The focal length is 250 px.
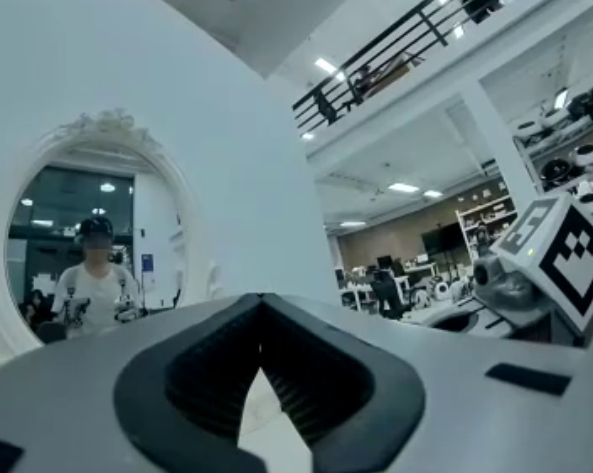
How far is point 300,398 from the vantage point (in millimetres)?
93

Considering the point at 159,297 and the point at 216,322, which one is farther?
the point at 159,297

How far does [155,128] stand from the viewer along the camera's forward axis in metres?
0.607

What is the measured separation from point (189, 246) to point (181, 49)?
734mm

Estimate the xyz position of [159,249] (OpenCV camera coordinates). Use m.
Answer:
(-0.353, 0.048, 0.615)

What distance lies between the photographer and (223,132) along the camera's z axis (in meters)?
0.794

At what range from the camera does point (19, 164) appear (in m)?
0.345

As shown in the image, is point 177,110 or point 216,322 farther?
point 177,110

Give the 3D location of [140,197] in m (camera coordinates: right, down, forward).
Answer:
(-0.411, -0.087, 0.593)

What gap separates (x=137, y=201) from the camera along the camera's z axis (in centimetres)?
58.5

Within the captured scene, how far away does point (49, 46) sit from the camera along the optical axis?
36.8cm

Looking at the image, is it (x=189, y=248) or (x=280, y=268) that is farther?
(x=280, y=268)

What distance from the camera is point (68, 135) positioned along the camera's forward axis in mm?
431

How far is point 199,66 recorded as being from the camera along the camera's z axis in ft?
2.507

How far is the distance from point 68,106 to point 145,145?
9.18 inches

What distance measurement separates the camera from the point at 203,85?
0.762 m

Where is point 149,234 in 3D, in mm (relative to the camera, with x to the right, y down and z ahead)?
(-378, 10, 601)

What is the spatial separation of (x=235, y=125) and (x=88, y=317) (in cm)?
74.9

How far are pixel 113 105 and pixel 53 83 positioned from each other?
0.588 feet

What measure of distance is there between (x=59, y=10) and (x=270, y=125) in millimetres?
901

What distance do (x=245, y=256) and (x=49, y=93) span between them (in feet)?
2.348
